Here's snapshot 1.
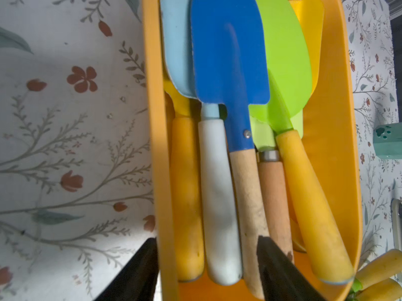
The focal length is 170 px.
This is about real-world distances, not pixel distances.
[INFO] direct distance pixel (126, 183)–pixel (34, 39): 0.094 metres
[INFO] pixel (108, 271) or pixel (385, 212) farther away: pixel (385, 212)
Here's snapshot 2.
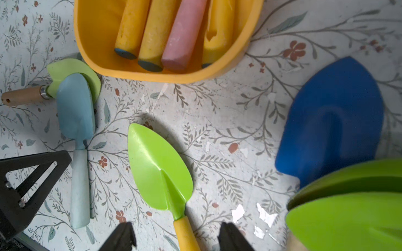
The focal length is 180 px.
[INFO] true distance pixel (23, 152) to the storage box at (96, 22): 0.301 metres
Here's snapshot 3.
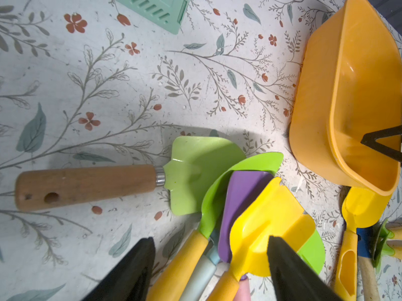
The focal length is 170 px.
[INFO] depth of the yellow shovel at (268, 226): 0.163 metres
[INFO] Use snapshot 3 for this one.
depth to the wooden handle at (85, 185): 0.114 metres
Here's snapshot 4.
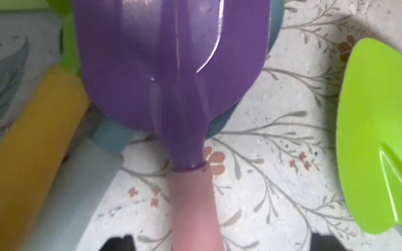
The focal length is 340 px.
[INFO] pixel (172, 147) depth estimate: 0.125 metres
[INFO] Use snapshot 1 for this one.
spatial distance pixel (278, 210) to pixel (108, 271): 0.120 metres
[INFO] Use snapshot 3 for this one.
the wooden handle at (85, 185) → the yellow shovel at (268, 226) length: 0.158 metres
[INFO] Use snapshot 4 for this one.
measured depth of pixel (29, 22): 0.125 metres
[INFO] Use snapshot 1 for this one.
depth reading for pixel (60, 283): 0.099 metres
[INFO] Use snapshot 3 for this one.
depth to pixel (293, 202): 0.172 metres
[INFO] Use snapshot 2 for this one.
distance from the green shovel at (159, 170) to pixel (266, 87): 0.142 metres
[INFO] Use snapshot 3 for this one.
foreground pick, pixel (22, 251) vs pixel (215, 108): pixel (22, 251)
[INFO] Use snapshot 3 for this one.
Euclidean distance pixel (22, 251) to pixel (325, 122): 0.278 metres
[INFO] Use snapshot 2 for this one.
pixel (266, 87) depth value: 0.179 metres
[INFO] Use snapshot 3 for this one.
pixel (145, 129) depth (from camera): 0.161 metres
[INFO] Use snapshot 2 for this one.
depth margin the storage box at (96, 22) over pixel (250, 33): 0.064 metres
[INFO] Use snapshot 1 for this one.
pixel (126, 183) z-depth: 0.117 metres
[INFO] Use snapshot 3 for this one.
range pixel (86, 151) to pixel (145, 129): 0.049 metres
